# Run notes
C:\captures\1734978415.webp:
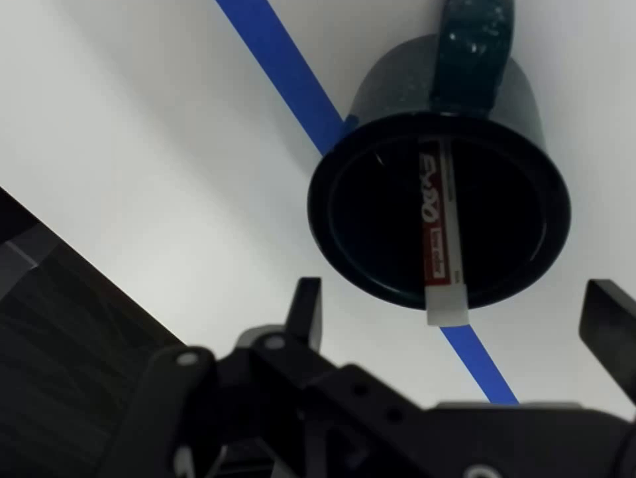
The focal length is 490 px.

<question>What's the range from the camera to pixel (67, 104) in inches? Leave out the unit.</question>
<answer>12</answer>
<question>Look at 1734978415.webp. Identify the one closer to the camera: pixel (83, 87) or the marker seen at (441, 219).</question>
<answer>marker seen at (441, 219)</answer>
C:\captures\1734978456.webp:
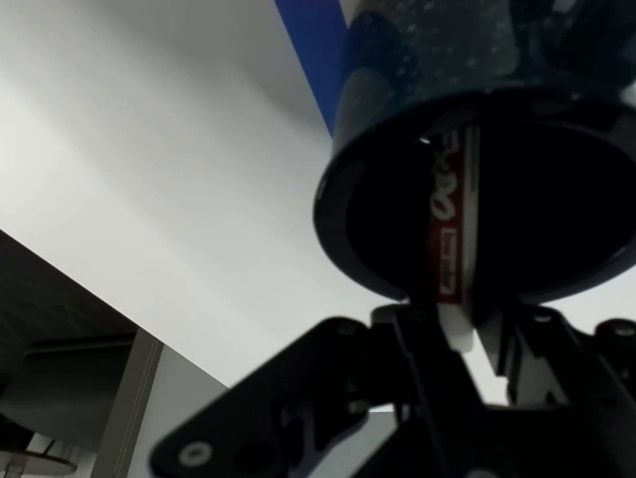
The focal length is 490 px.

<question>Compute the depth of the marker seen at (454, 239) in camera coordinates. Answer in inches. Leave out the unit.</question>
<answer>6</answer>
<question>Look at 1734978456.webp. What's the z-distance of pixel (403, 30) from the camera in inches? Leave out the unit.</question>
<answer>5</answer>
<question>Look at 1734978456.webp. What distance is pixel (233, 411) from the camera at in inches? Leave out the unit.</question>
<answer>4</answer>
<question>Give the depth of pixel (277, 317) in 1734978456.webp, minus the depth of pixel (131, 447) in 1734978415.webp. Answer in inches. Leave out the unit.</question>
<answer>13</answer>
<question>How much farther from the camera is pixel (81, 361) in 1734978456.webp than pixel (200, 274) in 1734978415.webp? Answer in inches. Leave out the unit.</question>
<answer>73</answer>
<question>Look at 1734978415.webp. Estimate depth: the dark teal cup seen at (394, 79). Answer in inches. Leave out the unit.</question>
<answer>8</answer>
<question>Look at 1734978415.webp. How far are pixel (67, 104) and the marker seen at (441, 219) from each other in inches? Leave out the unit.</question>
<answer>10</answer>
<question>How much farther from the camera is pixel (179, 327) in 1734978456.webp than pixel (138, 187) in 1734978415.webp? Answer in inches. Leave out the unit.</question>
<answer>4</answer>
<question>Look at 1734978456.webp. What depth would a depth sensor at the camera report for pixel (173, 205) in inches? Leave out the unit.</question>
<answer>12</answer>
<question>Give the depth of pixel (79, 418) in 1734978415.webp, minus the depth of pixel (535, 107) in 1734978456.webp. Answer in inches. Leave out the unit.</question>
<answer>110</answer>
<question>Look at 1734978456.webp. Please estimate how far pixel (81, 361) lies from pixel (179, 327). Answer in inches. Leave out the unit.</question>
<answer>82</answer>
